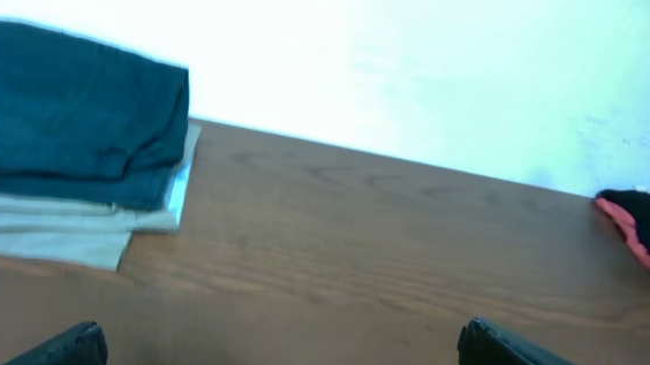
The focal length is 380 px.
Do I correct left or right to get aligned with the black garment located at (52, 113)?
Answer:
Left.
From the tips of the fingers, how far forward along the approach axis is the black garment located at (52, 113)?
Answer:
31.9 cm.
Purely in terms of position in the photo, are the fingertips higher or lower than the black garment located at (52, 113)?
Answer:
Lower.
